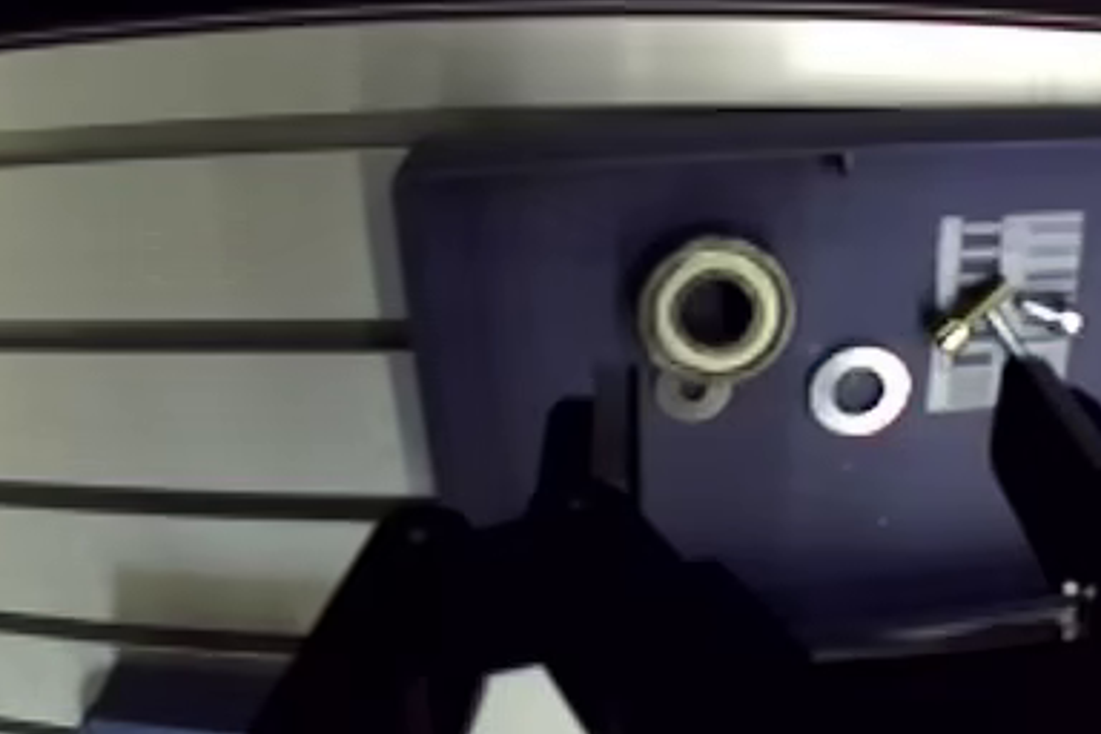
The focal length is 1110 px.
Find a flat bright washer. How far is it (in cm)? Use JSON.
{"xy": [861, 391], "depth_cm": 25.8}
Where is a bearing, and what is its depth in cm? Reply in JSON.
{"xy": [718, 305], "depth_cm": 24.6}
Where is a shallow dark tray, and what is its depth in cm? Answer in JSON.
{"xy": [526, 239], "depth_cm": 24.2}
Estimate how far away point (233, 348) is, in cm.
25.8
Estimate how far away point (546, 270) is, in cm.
24.5
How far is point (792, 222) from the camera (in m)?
0.242
